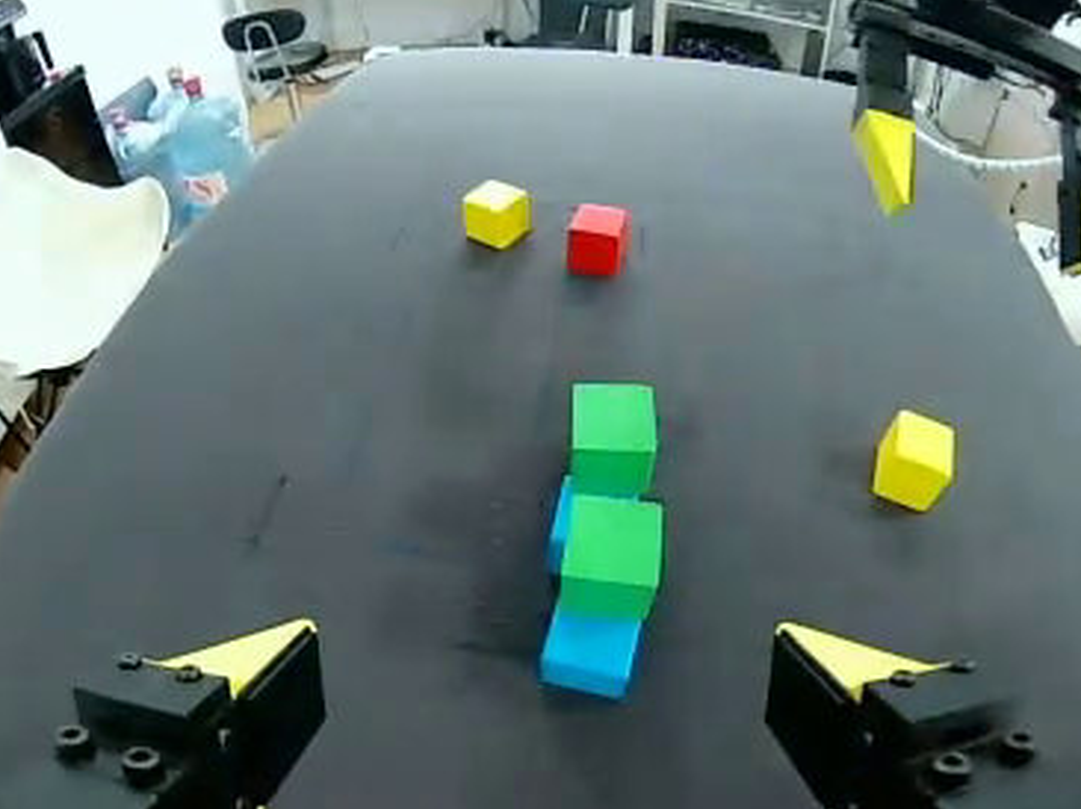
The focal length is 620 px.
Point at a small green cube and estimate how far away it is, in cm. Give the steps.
Pixel: (615, 414)
Opposite edges: (574, 439), (654, 439)
Size in the image = 654 - 574 = 80 px
Real size: about 2.9 cm
Distance = focal length * real size / size in the image = 620 * 2.9 / 80 = 22.5 cm
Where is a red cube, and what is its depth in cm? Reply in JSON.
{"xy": [595, 237], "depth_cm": 35.2}
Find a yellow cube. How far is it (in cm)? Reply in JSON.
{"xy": [917, 450], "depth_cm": 24.5}
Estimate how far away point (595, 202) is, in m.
0.427
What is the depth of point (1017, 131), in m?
1.443
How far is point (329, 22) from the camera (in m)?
2.810
